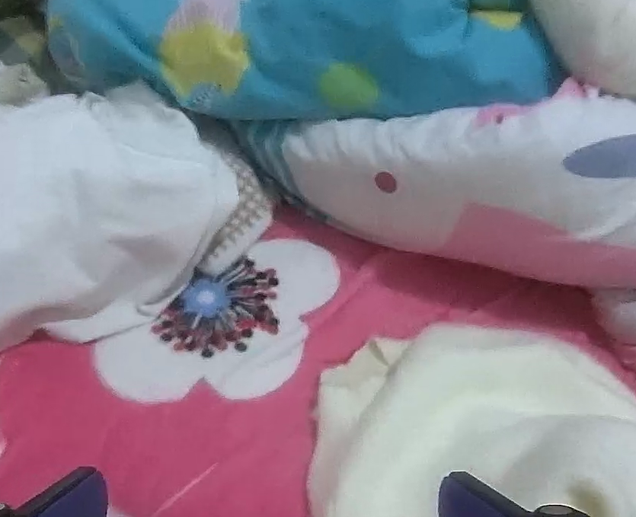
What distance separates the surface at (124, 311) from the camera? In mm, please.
~463 mm.
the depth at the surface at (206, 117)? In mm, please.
~550 mm.
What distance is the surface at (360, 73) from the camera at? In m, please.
~0.491 m.
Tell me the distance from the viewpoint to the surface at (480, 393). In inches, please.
~16.4 in.
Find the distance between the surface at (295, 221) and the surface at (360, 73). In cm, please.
~16.6 cm.
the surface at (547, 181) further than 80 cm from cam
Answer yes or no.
No.
